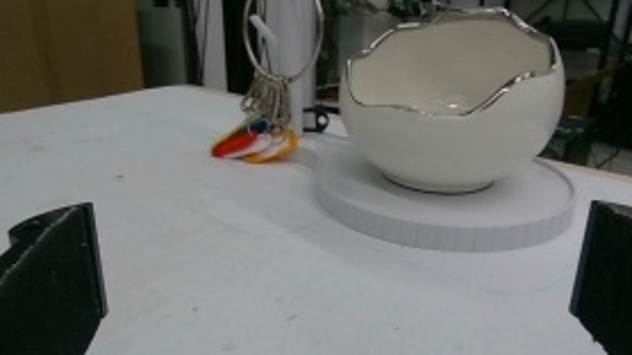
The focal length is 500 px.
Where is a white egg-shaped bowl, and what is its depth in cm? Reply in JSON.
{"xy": [453, 87], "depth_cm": 35.4}
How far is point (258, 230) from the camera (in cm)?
29.4
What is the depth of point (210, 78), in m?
1.745
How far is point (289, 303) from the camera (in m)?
0.226
